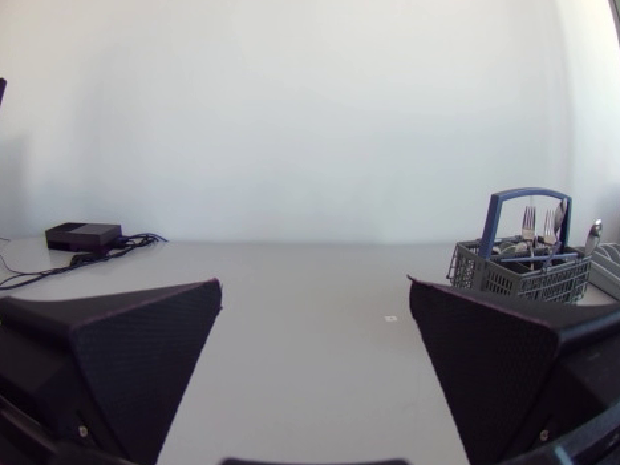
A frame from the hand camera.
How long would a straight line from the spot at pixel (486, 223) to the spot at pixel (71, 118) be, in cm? 114.1 centimetres
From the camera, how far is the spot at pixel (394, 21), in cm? 66.4 centimetres
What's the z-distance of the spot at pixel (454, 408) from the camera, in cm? 7.0 centimetres
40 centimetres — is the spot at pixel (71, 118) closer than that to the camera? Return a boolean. false
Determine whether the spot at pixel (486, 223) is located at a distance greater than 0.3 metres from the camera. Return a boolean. true
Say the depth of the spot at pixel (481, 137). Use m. 0.755 metres
